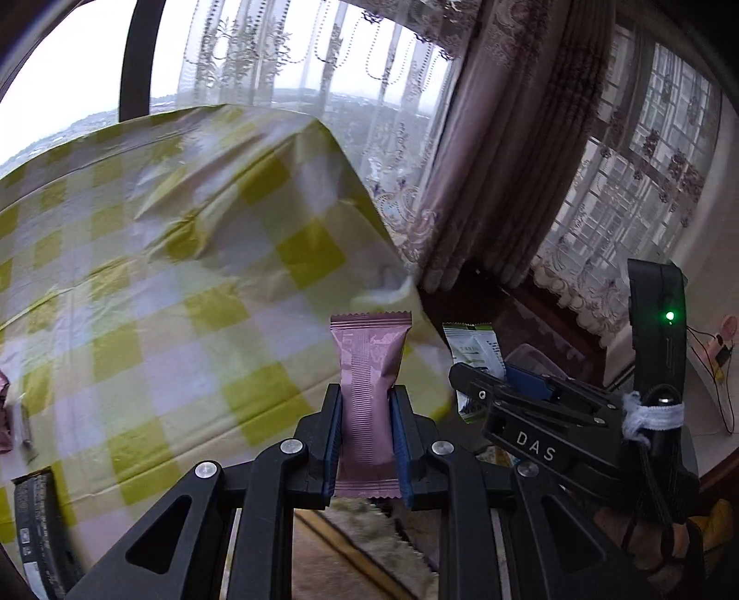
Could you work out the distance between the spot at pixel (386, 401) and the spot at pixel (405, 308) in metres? Around 0.17 m, point to point.
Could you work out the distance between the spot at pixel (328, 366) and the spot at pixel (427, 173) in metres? Around 1.01 m, point to point.
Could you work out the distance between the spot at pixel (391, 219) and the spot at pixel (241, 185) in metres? Around 0.96 m, point to point.
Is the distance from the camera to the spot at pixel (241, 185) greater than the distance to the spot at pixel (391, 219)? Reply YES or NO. NO.
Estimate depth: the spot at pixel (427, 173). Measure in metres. About 0.99 m.
